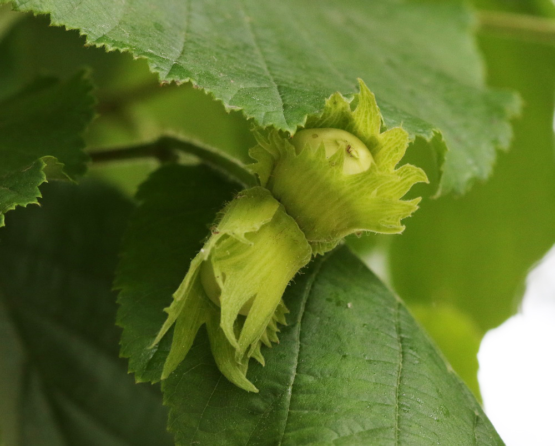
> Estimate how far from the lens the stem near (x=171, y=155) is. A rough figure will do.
Approximately 8 in
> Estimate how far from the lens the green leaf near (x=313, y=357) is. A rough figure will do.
Approximately 6 in
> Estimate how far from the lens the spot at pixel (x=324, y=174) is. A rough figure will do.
Approximately 6 in
